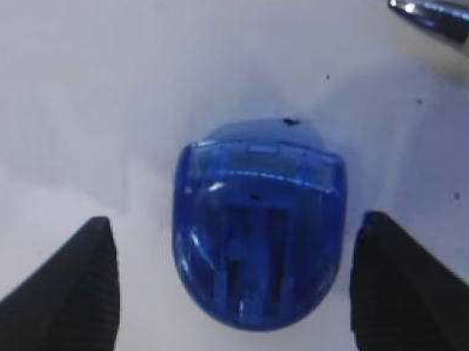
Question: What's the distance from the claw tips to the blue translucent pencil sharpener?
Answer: about 0.3 inches

